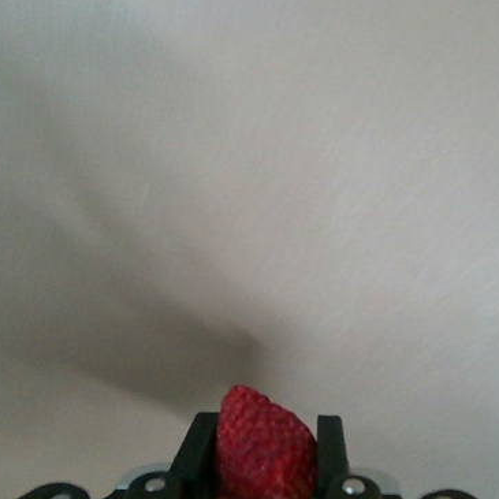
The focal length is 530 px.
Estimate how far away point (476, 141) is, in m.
0.176
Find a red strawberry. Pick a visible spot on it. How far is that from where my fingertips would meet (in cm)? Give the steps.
Where the fingertips would meet: pixel (267, 465), depth ≈ 16.4 cm
Red strawberry: pixel (265, 468), depth ≈ 12.9 cm
Ahead = object depth - fingertip depth = 12.9 - 16.4 = -3.5 cm
Right of the fingertips ≈ 0.2 cm
Down from the fingertips ≈ -1.3 cm
Distance = √(ahead² + right² + down²) = √((-3.5)² + 0.2² + (-1.3)²) = 3.7 cm
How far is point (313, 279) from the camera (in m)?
0.180
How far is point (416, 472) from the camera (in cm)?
19.8
